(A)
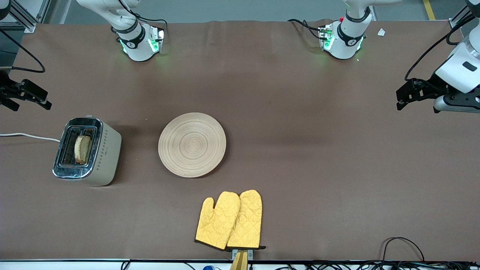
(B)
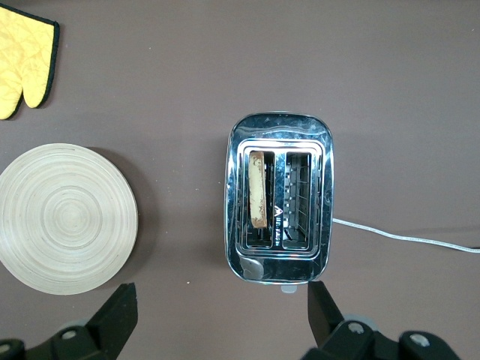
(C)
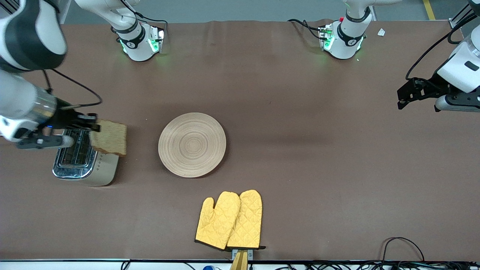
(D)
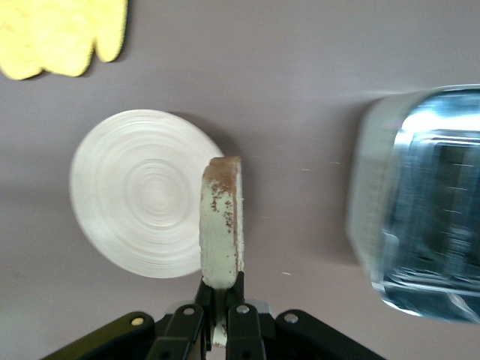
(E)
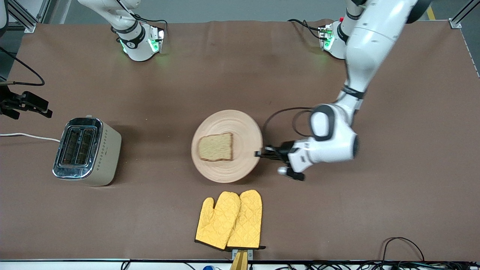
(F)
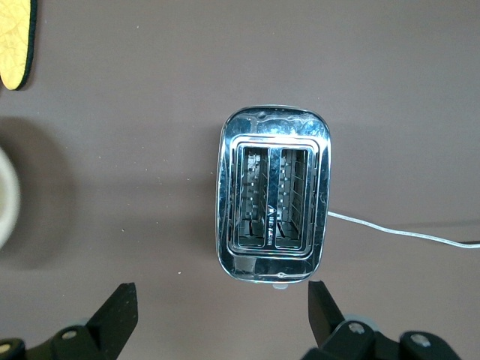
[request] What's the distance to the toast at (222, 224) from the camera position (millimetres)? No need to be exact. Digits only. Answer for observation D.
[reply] 126
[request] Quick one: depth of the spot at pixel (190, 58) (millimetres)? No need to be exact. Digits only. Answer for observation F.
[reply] 552
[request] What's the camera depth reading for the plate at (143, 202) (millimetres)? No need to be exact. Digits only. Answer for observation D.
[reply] 527
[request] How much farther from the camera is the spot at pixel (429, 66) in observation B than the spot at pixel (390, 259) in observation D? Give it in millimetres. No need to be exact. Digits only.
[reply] 259
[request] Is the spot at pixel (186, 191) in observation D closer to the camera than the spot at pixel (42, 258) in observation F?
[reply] yep
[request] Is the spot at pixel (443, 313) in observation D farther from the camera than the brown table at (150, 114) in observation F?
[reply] nope
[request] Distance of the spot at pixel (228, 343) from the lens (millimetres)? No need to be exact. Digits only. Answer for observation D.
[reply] 90
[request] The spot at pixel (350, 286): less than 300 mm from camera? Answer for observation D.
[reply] nope
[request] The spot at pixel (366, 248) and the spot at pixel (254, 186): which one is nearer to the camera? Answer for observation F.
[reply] spot at pixel (254, 186)
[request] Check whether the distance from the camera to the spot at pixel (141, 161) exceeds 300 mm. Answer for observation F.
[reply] yep
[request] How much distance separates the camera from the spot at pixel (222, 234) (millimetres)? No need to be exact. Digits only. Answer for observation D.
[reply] 127
